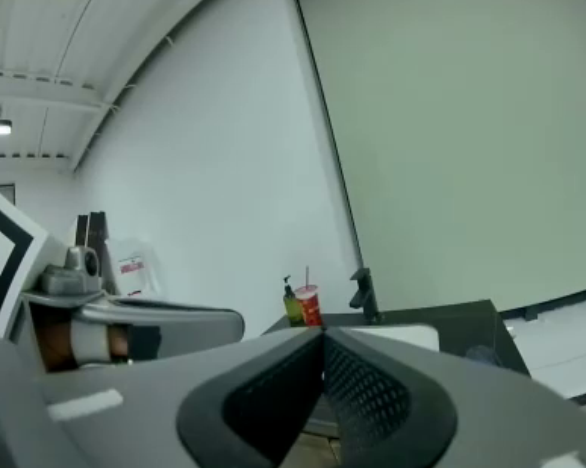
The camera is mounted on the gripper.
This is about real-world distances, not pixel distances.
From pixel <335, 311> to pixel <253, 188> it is 68.3 centimeters.
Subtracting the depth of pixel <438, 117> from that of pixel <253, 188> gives 35.4 centimeters.
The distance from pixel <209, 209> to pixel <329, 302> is 81.8 centimeters.
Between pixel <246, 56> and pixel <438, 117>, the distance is 99.7 centimeters.
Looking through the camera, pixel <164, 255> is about 159.4 centimeters away.
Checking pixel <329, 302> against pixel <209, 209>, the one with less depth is pixel <329, 302>.
